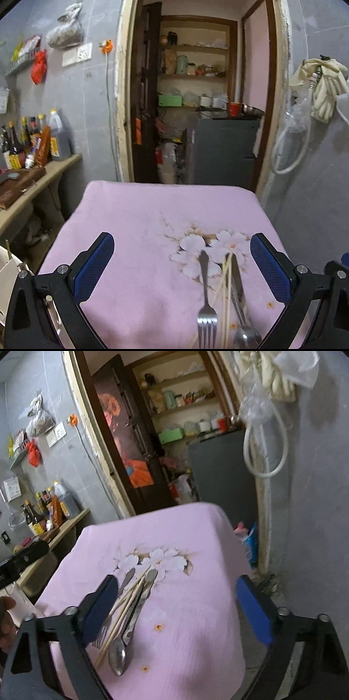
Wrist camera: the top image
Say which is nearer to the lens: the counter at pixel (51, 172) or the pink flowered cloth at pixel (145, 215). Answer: The pink flowered cloth.
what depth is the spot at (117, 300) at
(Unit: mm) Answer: 183 mm.
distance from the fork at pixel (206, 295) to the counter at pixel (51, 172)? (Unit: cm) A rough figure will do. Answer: 70 cm.
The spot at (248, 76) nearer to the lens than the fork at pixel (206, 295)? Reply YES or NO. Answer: NO.
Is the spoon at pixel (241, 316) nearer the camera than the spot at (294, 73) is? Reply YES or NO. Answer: YES.
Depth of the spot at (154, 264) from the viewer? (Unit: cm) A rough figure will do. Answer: 25 cm.
